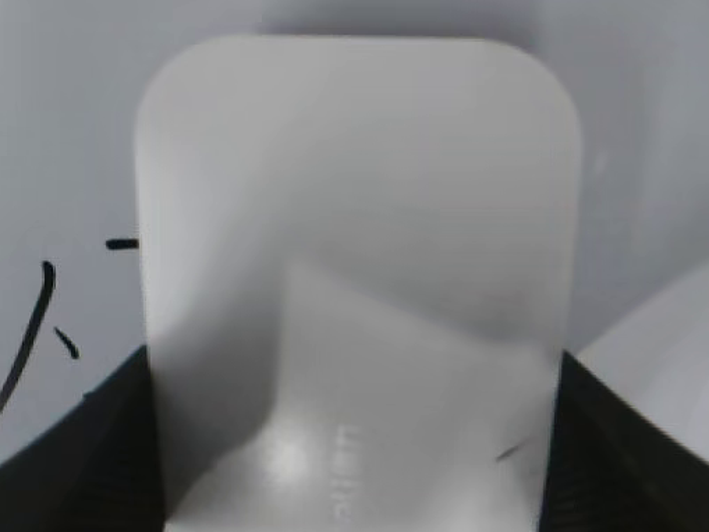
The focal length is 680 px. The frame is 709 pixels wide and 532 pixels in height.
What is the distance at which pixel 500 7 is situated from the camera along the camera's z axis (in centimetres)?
11.3

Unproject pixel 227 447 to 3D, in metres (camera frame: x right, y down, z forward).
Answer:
(-0.020, 0.029, 0.111)

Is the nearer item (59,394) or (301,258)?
(301,258)

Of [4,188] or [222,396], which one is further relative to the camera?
[4,188]

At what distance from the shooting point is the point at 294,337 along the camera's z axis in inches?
4.08

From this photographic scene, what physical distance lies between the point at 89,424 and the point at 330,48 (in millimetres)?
59

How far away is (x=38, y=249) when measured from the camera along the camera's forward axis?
0.459ft

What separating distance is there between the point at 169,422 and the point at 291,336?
23mm

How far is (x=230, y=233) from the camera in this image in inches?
3.92

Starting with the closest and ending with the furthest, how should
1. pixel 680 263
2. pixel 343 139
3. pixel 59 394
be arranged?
pixel 343 139 → pixel 680 263 → pixel 59 394

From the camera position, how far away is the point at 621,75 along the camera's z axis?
0.382ft

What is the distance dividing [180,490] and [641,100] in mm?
102

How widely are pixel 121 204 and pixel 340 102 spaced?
6.0cm

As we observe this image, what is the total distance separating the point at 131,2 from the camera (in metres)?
0.12

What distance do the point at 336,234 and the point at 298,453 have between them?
37 mm

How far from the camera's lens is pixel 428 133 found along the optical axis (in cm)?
9.4

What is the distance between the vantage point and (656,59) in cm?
11.5

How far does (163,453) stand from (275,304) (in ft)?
0.09

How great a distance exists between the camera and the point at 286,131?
9.5cm

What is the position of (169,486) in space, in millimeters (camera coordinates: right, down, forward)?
(-29, 34, 108)

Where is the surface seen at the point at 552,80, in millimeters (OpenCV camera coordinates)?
(27, -26, 93)

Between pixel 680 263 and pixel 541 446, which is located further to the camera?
pixel 680 263

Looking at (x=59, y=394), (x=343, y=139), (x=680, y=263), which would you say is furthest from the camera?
(x=59, y=394)
